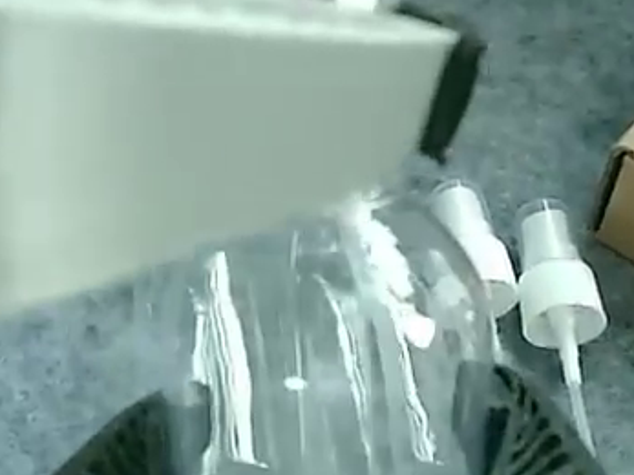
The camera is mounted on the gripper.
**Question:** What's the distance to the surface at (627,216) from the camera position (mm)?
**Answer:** ~234 millimetres

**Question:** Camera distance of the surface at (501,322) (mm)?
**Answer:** ~241 millimetres

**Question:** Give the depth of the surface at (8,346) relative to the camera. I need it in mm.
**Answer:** ~253 millimetres

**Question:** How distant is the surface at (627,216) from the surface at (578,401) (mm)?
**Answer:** ~55 millimetres

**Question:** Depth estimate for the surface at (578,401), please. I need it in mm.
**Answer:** ~223 millimetres

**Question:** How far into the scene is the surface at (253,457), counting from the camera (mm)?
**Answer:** ~121 millimetres

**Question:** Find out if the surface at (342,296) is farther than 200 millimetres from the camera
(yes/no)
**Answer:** no

